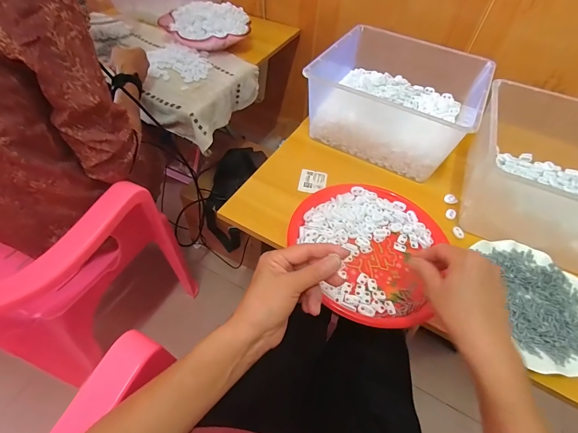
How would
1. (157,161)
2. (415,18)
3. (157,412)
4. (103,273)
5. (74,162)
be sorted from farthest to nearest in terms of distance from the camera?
(415,18) → (157,161) → (103,273) → (74,162) → (157,412)

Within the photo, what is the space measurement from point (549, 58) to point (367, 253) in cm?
73.7

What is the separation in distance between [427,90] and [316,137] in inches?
11.07

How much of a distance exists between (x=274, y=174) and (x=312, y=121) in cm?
13.5

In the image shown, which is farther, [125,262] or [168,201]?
[168,201]

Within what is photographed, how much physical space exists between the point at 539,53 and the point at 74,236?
3.542 ft

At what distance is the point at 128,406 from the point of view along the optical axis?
28.7 centimetres

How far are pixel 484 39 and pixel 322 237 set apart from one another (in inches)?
28.34

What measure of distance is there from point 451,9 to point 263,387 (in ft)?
3.087

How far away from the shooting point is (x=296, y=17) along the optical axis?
93.5 cm

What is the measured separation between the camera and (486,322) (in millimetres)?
288

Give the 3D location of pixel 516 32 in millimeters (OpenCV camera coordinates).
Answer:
(550, -446, 757)

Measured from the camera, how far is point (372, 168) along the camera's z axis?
665 mm

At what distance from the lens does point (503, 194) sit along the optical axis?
575 mm

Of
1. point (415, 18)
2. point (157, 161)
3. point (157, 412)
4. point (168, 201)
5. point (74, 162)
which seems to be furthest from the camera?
point (168, 201)

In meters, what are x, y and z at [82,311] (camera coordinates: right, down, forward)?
(-0.410, 0.187, 0.613)

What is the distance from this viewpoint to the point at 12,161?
395mm

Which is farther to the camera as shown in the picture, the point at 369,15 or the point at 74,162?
the point at 369,15

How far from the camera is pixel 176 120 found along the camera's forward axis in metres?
0.673

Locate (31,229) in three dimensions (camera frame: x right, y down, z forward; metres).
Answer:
(-0.437, 0.021, 0.518)

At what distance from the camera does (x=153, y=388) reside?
11.52 inches

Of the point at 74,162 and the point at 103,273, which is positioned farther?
the point at 103,273

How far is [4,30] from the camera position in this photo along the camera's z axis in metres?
0.313
